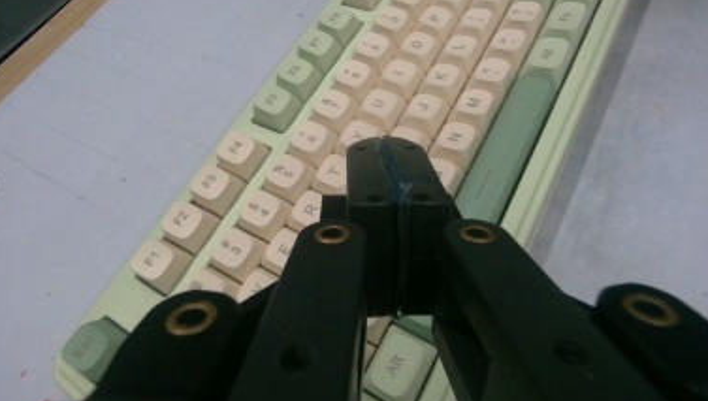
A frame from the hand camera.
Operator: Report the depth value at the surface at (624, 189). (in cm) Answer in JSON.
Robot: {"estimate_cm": 16.6}
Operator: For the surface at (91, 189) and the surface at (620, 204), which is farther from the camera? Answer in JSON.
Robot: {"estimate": "surface at (91, 189)"}
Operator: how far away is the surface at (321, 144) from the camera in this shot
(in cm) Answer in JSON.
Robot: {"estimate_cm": 17.4}
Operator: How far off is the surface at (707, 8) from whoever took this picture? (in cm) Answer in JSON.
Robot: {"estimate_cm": 19.7}
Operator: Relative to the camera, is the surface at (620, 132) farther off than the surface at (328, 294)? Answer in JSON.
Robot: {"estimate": true}
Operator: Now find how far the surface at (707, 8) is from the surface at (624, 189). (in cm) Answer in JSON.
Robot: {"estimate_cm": 11.4}
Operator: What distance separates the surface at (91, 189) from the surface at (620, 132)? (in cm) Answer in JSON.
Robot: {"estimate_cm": 28.6}
